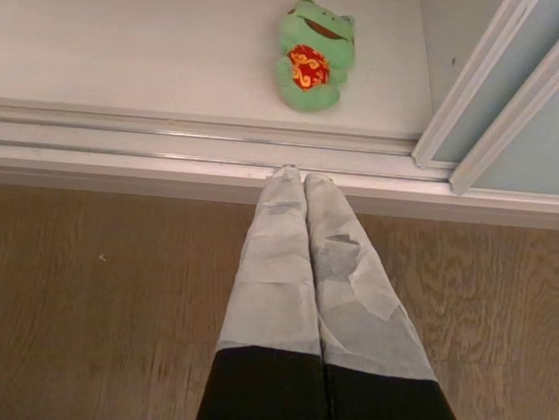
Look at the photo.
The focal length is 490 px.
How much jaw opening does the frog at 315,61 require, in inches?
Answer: about 4.5 inches
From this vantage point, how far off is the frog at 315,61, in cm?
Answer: about 71.2 centimetres
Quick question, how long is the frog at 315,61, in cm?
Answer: about 16.2 centimetres
